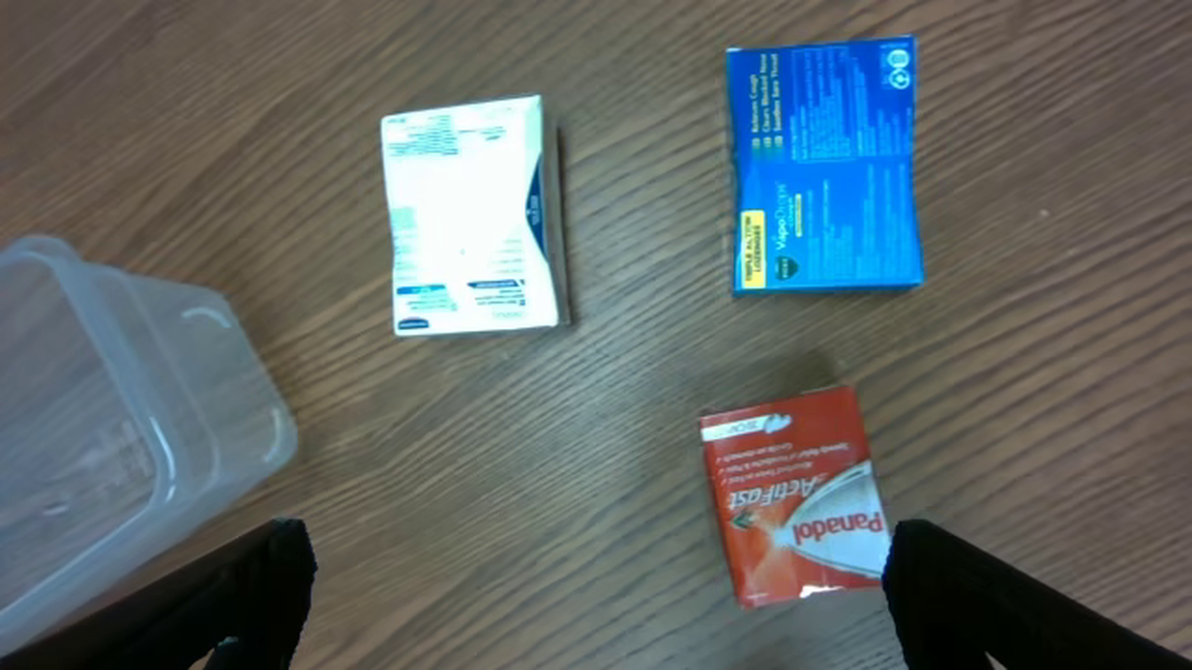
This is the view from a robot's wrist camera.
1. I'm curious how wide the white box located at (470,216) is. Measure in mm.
I'd put it at 84mm.
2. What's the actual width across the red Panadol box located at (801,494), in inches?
2.7in or so.
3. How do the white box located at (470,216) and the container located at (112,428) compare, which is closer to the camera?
The white box is in front.
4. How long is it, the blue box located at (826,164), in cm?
I'd guess 11.3cm.
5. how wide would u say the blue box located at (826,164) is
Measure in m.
Close to 0.077m.
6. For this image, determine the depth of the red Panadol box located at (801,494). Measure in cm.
26.6cm, roughly.
